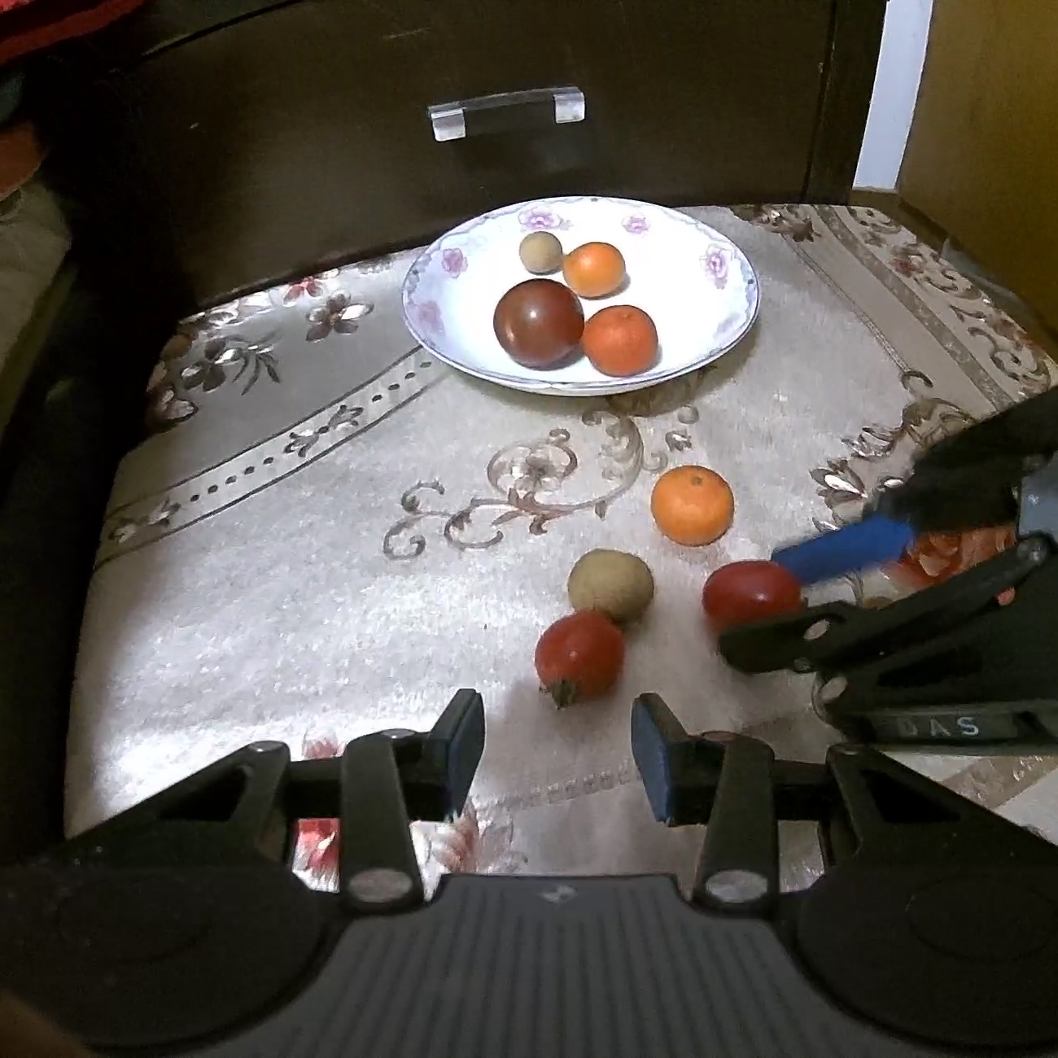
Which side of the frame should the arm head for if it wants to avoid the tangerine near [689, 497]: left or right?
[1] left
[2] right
[1]
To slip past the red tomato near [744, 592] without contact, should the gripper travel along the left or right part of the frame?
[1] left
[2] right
[1]
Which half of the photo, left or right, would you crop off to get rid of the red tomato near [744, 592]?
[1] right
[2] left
[1]
